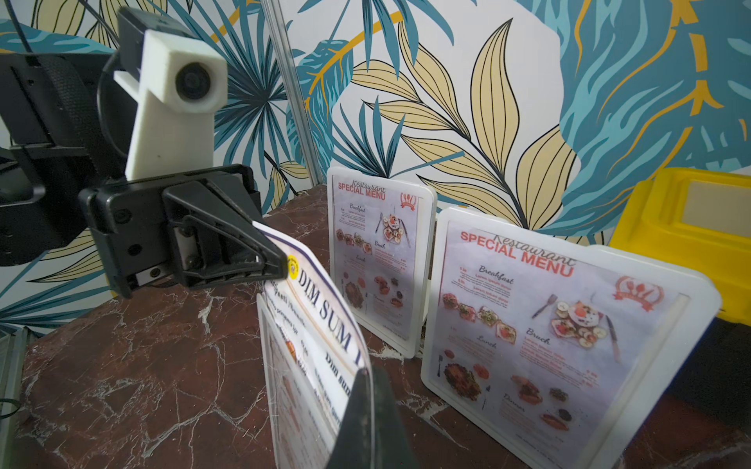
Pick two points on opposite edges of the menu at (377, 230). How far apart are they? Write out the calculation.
True span ≈ 21.7 cm
Edges: (367, 328), (383, 178)
Span in the image = √((383 - 367)² + (328 - 178)²) = 151 px
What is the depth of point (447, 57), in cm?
47.5
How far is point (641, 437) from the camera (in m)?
0.264
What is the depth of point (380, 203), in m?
0.324
